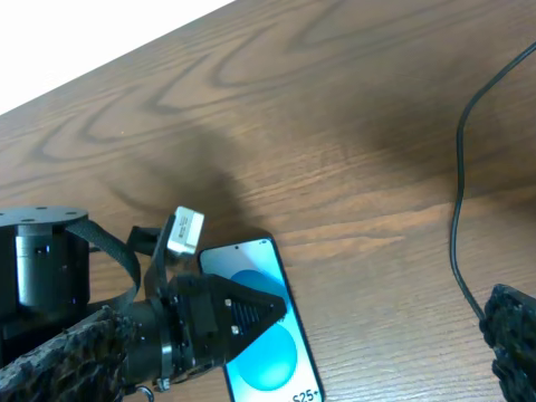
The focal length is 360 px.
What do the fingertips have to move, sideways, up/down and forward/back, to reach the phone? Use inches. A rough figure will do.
left: 1 in; down: 8 in; forward: 6 in
